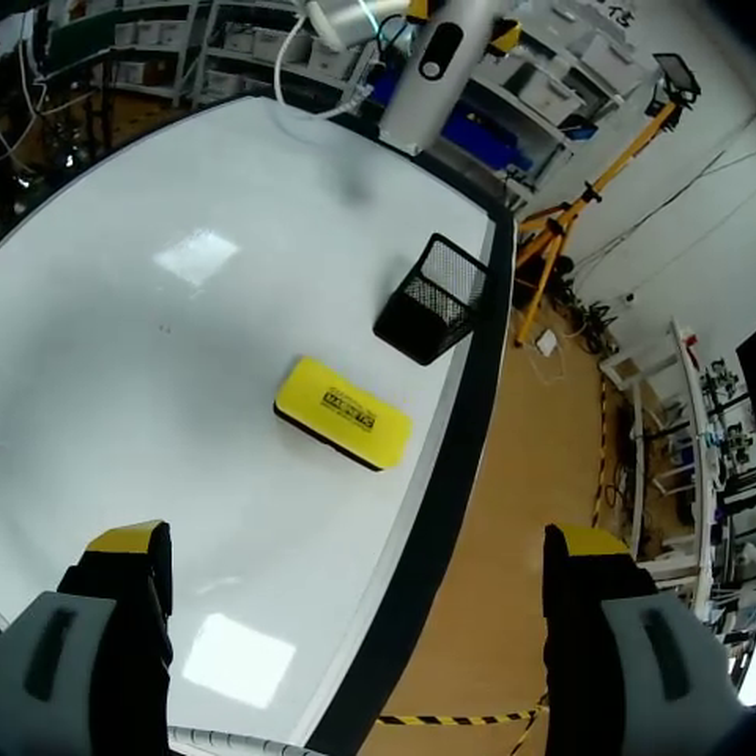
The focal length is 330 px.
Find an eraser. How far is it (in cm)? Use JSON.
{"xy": [342, 411], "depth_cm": 26.4}
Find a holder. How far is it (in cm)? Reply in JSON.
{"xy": [432, 298], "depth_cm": 26.8}
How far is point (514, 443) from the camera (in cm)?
143.3
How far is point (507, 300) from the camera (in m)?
0.466
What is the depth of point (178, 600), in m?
0.182
